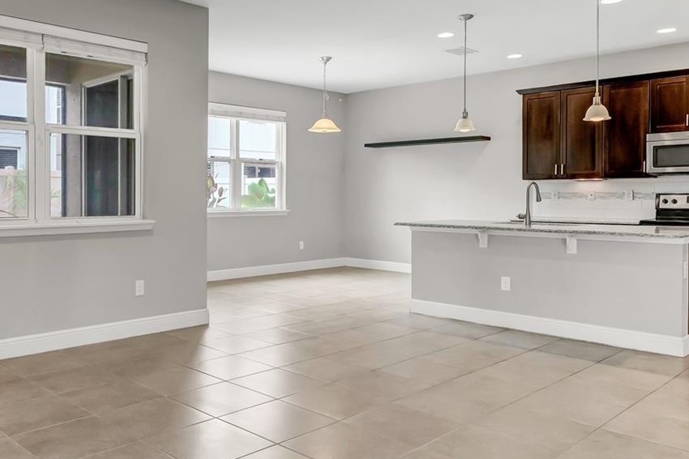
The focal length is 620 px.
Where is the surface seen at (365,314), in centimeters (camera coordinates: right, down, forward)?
(17, 81, 607)

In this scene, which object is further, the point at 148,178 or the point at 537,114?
the point at 537,114

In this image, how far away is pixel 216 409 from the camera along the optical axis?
3.29 m

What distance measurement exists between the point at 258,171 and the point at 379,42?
2867 millimetres

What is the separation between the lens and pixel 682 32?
663cm

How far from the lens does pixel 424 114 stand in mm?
9111

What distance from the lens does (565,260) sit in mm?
5379

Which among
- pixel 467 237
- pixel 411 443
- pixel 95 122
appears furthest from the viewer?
pixel 467 237

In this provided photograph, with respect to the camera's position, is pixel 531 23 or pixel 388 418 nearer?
pixel 388 418

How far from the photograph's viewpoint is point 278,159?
9.03 m

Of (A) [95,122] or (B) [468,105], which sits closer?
(A) [95,122]

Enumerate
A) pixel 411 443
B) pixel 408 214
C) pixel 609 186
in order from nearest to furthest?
pixel 411 443, pixel 609 186, pixel 408 214

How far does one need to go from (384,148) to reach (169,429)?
7046mm

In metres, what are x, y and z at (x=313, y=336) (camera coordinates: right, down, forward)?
(-0.28, 0.86, 5.08)

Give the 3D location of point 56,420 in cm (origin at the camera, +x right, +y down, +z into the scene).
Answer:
(-146, 97, 298)

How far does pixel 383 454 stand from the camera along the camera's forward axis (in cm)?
285

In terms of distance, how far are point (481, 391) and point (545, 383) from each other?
0.47 m

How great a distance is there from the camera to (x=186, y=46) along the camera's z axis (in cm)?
510

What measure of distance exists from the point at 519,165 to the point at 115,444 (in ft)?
21.8

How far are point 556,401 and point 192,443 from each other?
2072 millimetres

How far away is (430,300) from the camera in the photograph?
20.3ft

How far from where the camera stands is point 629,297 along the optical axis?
5081 mm

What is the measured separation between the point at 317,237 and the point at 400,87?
2.56 metres
